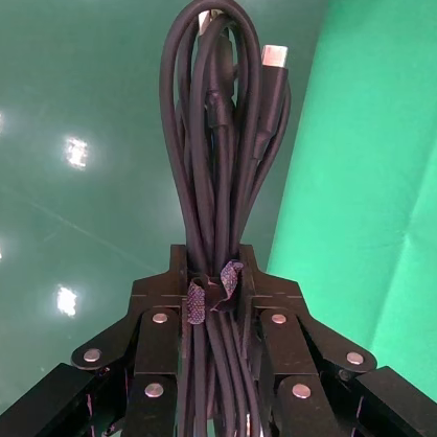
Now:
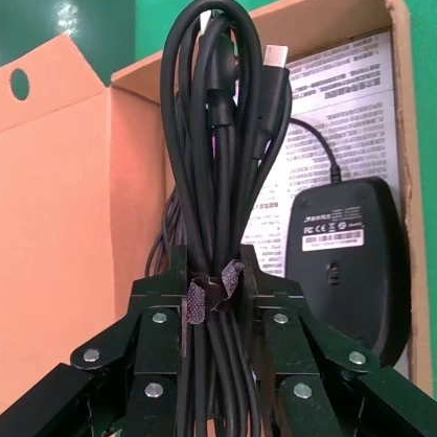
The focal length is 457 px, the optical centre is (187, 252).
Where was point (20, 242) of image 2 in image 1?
out of view
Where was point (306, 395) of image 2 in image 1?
on the gripper
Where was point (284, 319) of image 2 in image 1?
on the gripper
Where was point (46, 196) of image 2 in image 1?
out of view
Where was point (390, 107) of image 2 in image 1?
out of view
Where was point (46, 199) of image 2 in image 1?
out of view
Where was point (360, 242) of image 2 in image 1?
out of view
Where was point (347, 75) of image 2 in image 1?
out of view
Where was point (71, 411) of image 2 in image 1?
on the gripper
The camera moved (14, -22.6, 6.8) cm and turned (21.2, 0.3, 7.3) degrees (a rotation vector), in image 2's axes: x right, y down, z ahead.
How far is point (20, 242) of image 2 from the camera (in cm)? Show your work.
In image 1: out of view, so can't triangulate
Estimated depth ≈ 35.3 cm
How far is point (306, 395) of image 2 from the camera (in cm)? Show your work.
In image 1: it moves with the camera, so can't triangulate
Estimated depth ≈ 9.3 cm
